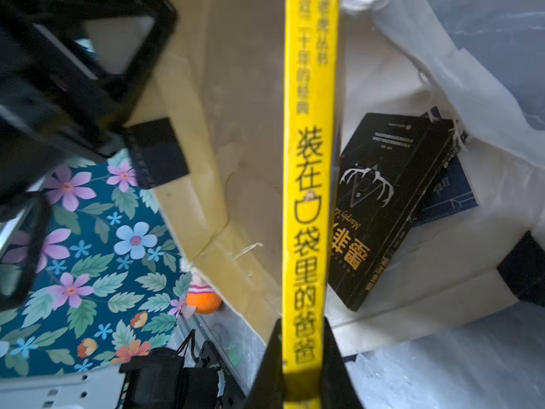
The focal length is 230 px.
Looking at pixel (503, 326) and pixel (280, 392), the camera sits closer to pixel (280, 392).
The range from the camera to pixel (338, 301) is 0.257 meters.
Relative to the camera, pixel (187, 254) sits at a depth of 0.172 meters.
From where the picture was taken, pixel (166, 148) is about 0.157 meters away.
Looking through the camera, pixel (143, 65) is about 0.139 meters away.
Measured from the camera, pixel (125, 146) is 0.148 meters away.
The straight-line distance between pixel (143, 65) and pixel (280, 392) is 0.164 meters.
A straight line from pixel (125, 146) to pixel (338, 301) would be 0.240 meters long.
